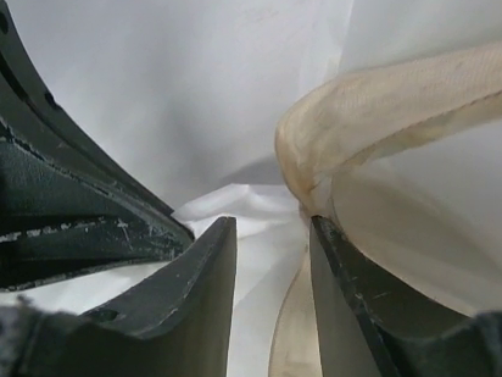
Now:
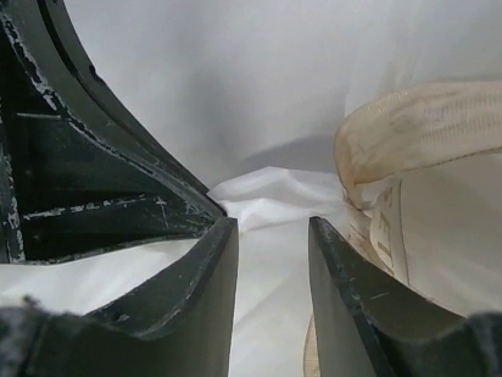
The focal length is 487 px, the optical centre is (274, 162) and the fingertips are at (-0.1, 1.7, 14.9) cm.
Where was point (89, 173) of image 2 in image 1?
[44, 197]
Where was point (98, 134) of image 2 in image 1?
[45, 155]
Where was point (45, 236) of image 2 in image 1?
[6, 264]
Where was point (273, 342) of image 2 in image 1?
[240, 364]
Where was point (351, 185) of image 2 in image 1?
[304, 193]
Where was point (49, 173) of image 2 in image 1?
[5, 199]
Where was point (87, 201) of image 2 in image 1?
[43, 225]
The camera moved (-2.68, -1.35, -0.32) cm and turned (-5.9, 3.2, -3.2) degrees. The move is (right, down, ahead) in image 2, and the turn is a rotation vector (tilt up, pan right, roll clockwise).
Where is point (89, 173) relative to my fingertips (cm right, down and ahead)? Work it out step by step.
Match in image 1: (44, 197)
Lens distortion: small
Without the rotation = (44, 197) rotated by (5.9, -3.2, 3.2) degrees = (10, 133)
Disparity in x = 10 - 89 = -79 px
Pixels from centre = 10 - 274 = -264 px
Depth = (focal length * move right - pixels from centre * move ahead) / disparity = (487 * (-2.68) - (-264) * (-0.32)) / (-79) = (-1305.16 - 84.48) / (-79) = -1389.64 / (-79) = 17.6 cm
Right of the camera = (x - centre x) * depth / focal length = (89 - 274) * 17.6 / 487 = -6.7 cm
Down from the camera = (y - centre y) * depth / focal length = (173 - 162) * 17.6 / 487 = 0.4 cm
From the fingertips = (right, down, depth) - fingertips = (-6.7, 0.4, 17.6) - (-0.1, 1.7, 14.9) = (-6.6, -1.3, 2.7) cm
Would closing now pinch that exact spot? no
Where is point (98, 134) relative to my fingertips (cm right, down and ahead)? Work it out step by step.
Match in image 1: (45, 155)
Lens distortion: small
Without the rotation = (45, 155) rotated by (5.9, -3.2, 3.2) degrees = (11, 90)
Disparity in x = 11 - 98 = -87 px
Pixels from centre = 11 - 274 = -263 px
Depth = (focal length * move right - pixels from centre * move ahead) / disparity = (487 * (-2.68) - (-263) * (-0.32)) / (-87) = (-1305.16 - 84.16) / (-87) = -1389.32 / (-87) = 16.0 cm
Right of the camera = (x - centre x) * depth / focal length = (98 - 274) * 16.0 / 487 = -5.8 cm
Down from the camera = (y - centre y) * depth / focal length = (134 - 162) * 16.0 / 487 = -0.9 cm
From the fingertips = (right, down, depth) - fingertips = (-5.8, -0.9, 16.0) - (-0.1, 1.7, 14.9) = (-5.7, -2.6, 1.1) cm
Would closing now pinch that exact spot? no
